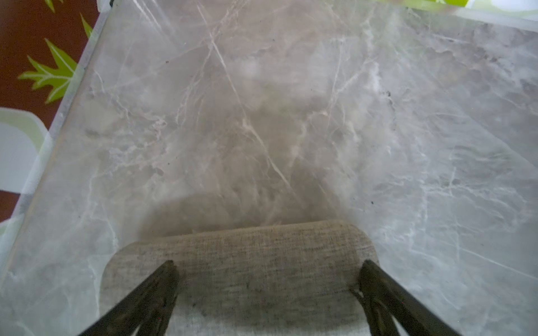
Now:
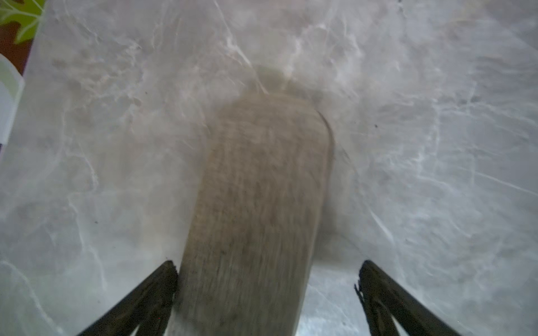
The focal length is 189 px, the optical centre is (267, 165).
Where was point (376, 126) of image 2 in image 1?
[372, 202]
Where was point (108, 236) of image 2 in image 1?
hidden
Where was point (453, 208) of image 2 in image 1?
[443, 281]
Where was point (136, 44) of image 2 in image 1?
[162, 120]
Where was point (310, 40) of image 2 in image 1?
[314, 124]
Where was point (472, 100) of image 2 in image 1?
[453, 182]
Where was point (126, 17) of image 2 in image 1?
[154, 96]
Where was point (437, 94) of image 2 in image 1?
[423, 176]
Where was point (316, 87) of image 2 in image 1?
[320, 165]
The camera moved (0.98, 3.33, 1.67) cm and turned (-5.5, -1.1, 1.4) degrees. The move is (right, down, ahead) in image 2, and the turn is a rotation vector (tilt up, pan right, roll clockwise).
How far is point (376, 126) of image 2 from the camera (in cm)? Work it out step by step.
Match in image 1: (372, 202)
Lens distortion: small
With the camera's turn undone = (372, 202) rotated by (5.5, 1.1, -1.4) degrees = (376, 181)
Disparity in y = 181 - 126 = 55 px
Pixels from centre = 181 - 165 = 16 px
Depth = (focal length × move down - pixels from centre × move ahead) / disparity = (189 × 3.33 - 16 × 1.67) / 55 = (629.37 - 26.72) / 55 = 602.65 / 55 = 11.0 cm
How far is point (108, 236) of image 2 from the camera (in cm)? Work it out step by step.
Match in image 1: hidden, so can't triangulate
Estimated depth ≈ 12.4 cm
